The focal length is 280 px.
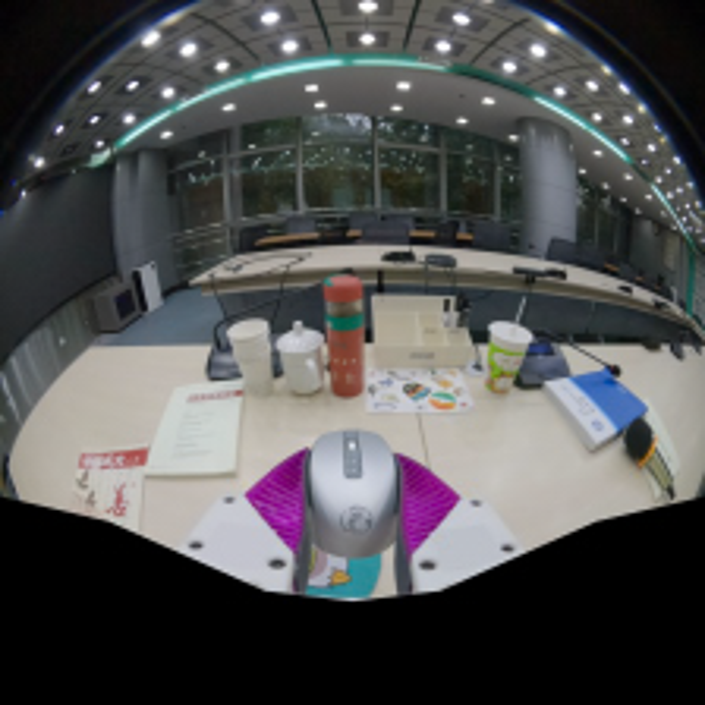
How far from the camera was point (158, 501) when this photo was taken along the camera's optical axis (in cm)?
29.3

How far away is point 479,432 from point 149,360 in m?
0.887

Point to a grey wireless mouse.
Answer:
(350, 492)

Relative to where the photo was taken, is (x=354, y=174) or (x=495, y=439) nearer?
(x=495, y=439)

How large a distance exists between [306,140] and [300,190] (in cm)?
102.6

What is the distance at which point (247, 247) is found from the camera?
3.827 meters

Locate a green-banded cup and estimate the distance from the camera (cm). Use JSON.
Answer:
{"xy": [508, 350], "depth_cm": 44.7}

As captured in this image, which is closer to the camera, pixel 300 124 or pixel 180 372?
pixel 180 372

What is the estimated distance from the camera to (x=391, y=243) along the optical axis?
240.1 centimetres

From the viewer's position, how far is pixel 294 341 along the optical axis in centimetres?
49.7

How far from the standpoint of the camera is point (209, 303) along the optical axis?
11.063ft

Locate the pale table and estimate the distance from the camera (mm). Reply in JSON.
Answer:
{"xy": [473, 473], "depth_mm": 356}

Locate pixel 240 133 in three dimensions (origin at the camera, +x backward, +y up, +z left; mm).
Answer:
(-3445, 3955, 2037)

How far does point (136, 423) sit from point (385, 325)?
0.617 meters

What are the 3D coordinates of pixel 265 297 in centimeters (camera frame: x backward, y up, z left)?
(-201.0, 41.5, 66.5)

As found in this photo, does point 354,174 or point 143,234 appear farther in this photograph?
point 354,174

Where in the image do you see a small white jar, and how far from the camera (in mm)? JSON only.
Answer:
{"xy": [303, 360], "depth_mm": 485}

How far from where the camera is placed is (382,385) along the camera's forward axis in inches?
21.98

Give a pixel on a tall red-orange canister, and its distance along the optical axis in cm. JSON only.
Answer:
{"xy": [344, 332], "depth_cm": 46.7}

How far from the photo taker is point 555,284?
149.2cm

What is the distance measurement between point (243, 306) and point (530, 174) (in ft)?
13.851

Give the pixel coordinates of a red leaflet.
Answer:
(111, 479)

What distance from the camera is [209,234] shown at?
168.12 inches
